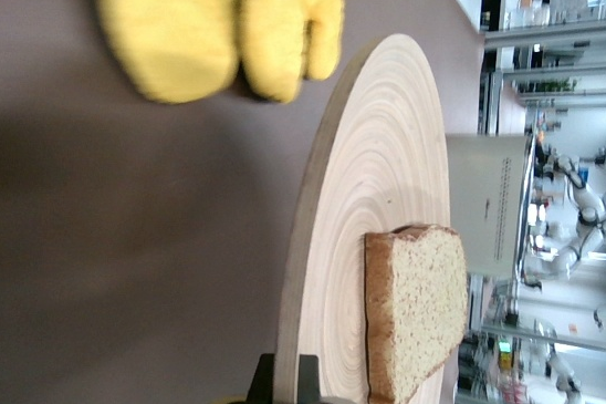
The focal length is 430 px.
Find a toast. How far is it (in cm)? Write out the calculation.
Pixel: (418, 308)
Opposite edges: (415, 225), (415, 392)
Size in pixels = 392 − 225 = 167 px
Physical size ≈ 10.9 cm
Distance = focal length × physical size ÷ size in pixels = 430 × 10.9 ÷ 167 = 28.1 cm
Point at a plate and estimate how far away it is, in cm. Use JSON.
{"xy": [388, 184], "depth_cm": 26.6}
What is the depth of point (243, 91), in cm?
30.7
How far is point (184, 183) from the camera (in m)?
0.26
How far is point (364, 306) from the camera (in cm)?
25.4
